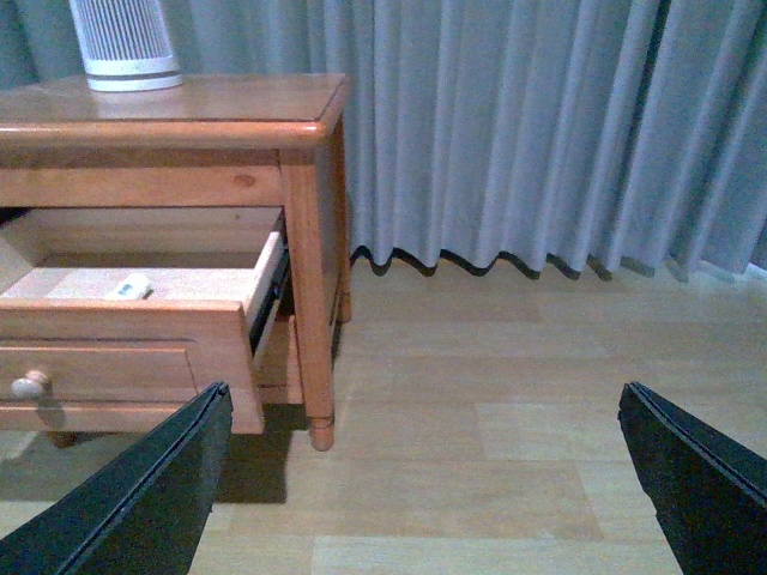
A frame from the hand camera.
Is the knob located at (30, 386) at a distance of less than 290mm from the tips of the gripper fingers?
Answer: No
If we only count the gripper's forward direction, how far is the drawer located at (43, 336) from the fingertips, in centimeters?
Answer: 23.6cm
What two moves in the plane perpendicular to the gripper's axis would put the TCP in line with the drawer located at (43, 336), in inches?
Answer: Left 11.2in, down 6.0in
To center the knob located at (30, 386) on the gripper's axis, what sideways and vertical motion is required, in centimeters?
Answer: Left 30.3cm, down 19.4cm
